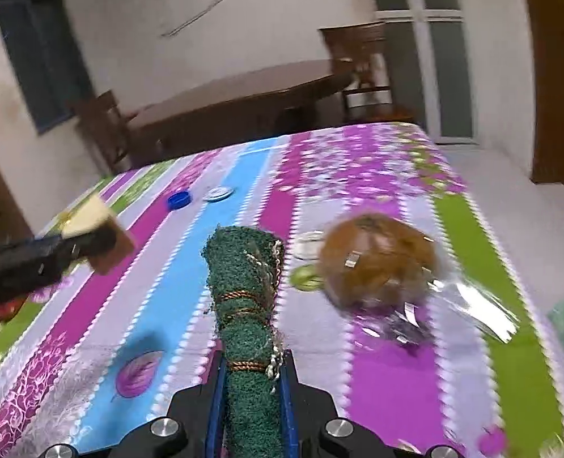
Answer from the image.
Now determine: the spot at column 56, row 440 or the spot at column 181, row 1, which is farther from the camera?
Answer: the spot at column 181, row 1
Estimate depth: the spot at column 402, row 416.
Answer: approx. 0.16 meters
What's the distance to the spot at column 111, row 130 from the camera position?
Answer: approx. 2.01 meters
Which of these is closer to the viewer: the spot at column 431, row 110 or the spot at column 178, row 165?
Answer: the spot at column 178, row 165
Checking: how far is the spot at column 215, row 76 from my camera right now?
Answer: approx. 2.24 meters
